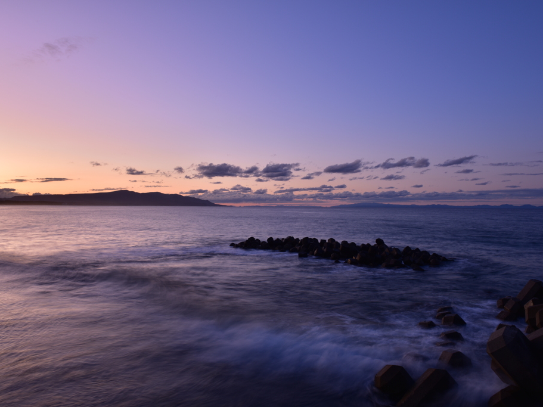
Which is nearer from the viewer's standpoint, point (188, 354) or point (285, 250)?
point (188, 354)

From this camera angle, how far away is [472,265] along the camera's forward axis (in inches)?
697

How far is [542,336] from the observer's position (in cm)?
451

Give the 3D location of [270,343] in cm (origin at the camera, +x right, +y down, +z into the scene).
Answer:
(-2, 335, 743)

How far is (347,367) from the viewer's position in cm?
628

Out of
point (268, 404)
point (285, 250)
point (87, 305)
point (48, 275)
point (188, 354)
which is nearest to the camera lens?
point (268, 404)

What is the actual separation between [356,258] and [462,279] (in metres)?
5.46

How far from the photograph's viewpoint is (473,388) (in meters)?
5.26

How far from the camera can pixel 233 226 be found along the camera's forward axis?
180 ft

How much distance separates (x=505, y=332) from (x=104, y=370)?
6811 millimetres

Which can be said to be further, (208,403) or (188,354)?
(188,354)

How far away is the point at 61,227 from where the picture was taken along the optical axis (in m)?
47.1

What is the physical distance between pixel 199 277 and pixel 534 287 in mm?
12219

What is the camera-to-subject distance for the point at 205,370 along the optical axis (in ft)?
20.2

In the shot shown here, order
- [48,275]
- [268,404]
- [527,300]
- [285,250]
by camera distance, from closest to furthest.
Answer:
[268,404] < [527,300] < [48,275] < [285,250]

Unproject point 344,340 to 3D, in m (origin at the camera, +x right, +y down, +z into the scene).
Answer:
(1.76, 3.29, 7.41)

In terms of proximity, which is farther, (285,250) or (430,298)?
(285,250)

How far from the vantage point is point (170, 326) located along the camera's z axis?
28.1 feet

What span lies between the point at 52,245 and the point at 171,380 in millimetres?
26734

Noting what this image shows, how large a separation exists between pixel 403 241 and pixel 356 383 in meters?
28.2

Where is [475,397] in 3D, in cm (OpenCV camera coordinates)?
(337, 321, 505)

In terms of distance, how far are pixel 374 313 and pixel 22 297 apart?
1180cm

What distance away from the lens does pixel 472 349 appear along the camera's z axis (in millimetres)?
6639
